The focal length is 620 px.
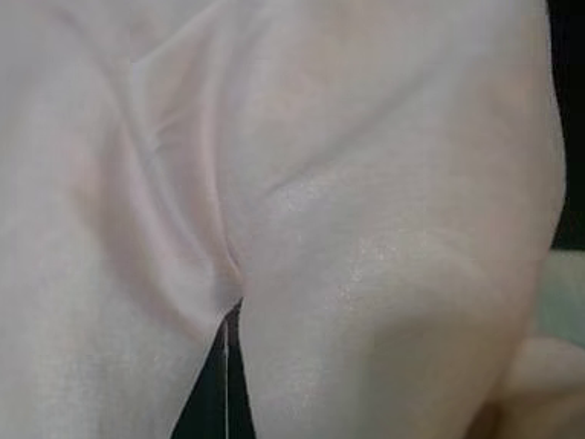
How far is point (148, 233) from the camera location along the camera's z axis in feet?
0.402

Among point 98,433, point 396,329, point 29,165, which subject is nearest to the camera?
point 396,329

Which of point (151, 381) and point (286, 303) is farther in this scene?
point (151, 381)

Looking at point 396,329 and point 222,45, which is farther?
point 222,45

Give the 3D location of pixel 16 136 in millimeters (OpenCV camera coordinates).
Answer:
(-69, -21, 148)

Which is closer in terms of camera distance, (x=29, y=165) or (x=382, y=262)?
(x=382, y=262)

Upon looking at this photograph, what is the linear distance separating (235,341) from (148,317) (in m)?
0.041

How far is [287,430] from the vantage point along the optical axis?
65 millimetres

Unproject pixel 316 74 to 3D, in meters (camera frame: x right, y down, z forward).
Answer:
(0.004, -0.025, 0.108)

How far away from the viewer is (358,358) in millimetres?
65

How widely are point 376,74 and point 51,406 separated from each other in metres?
0.077

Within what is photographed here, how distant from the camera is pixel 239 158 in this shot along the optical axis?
98 mm

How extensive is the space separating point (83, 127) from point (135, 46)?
0.030 m

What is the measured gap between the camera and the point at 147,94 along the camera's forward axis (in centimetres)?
14.6

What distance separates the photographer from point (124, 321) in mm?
108

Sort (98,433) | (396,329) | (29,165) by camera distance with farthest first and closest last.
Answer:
1. (29,165)
2. (98,433)
3. (396,329)

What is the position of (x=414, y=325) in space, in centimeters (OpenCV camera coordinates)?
(1.2, 1.1, 6.5)

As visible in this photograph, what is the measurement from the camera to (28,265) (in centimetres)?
11.8

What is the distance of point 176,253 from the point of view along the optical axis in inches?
4.68

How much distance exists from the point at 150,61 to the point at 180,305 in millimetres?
70

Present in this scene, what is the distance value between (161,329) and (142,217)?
1.09 inches

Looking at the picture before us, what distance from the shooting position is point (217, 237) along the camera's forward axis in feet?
0.384
